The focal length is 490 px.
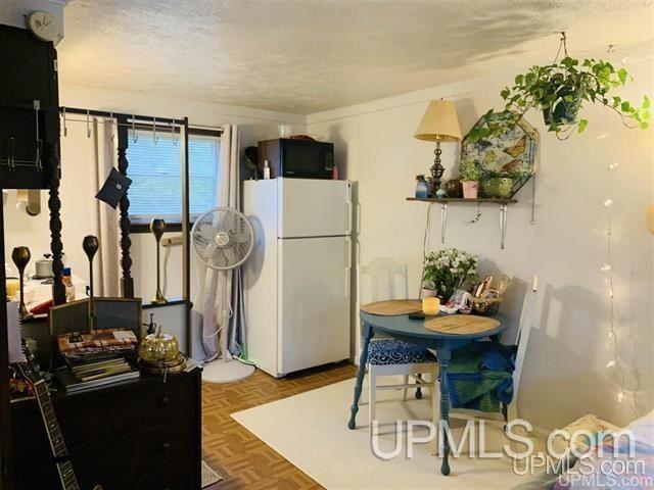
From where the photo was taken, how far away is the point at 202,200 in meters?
4.16

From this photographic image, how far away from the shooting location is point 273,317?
3.89 m

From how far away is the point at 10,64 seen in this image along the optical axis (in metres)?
1.75

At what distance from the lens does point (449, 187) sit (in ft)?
10.4

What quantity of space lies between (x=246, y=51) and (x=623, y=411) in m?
2.74

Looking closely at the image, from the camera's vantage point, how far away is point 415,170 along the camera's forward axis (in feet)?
11.9

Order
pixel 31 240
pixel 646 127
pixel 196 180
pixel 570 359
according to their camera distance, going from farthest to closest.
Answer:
pixel 196 180
pixel 31 240
pixel 570 359
pixel 646 127

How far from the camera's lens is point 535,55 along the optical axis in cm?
262

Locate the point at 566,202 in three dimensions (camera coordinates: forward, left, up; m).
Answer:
(2.74, -1.35, 0.24)

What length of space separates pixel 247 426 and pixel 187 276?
109 centimetres

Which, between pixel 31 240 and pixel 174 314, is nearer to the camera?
pixel 174 314

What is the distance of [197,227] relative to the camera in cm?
364

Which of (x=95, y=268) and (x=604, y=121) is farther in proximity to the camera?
(x=95, y=268)

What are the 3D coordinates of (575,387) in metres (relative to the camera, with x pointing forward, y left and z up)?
(2.74, -1.40, -0.80)

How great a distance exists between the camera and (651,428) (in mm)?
1621

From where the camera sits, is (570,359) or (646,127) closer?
(646,127)

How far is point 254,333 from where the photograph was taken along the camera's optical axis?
4137 mm

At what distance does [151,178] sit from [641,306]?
11.1 feet

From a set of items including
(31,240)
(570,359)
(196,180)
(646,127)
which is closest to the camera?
(646,127)

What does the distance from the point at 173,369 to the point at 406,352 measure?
1.46m

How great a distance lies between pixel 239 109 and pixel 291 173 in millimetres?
844

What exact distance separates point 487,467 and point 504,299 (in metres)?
1.00

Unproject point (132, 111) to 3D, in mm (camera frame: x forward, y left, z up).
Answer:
(3670, 1465, 1004)
